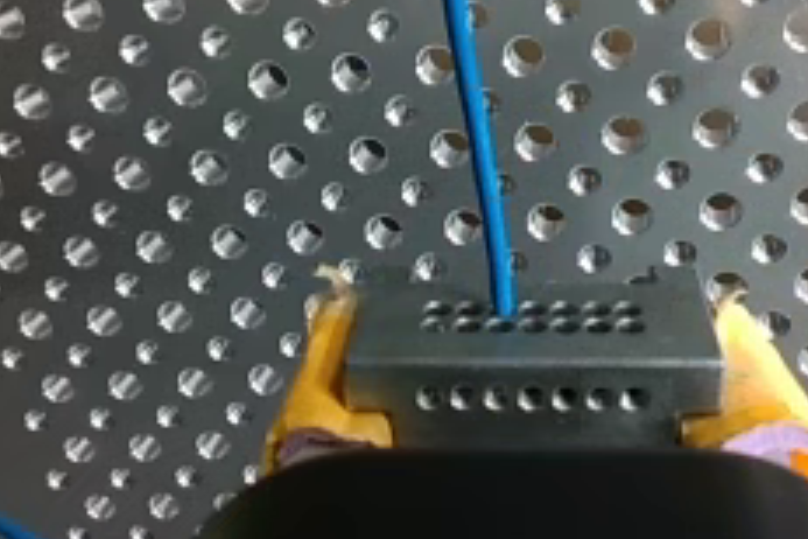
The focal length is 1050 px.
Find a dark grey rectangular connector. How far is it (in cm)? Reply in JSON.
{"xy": [585, 372], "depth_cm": 11.3}
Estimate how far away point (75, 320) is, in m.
0.277
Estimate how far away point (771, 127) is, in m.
0.229
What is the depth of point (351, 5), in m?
0.232
